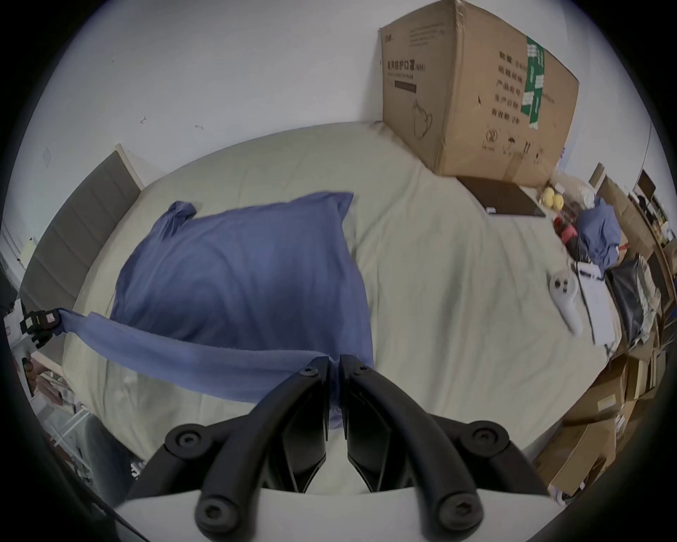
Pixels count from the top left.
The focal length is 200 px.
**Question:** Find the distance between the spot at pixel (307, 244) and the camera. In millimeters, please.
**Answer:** Approximately 341 mm

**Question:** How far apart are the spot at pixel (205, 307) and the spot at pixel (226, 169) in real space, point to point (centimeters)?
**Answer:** Approximately 56.9 cm

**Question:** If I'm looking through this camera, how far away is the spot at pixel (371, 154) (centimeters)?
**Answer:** Approximately 54.9 cm

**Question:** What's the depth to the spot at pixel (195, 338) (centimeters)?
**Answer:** Approximately 25.2 cm

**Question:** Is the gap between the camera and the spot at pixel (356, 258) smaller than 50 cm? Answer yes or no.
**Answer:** Yes

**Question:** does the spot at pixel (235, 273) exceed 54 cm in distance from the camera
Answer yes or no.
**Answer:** No

